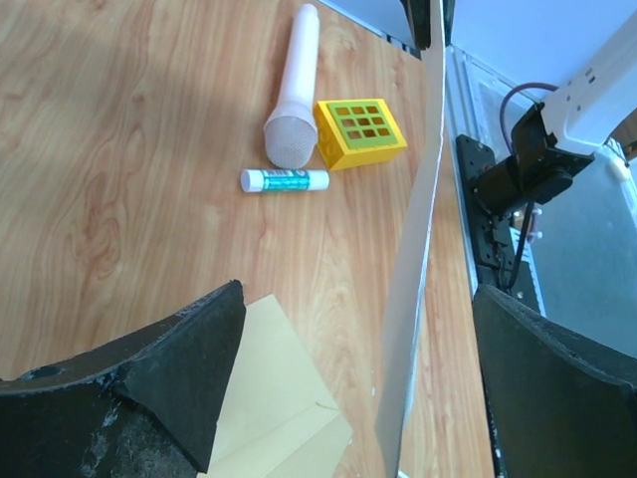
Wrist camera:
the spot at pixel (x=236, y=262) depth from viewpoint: 35.6 cm
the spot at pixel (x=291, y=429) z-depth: 32.0 cm
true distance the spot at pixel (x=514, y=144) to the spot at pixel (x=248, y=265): 33.6 cm
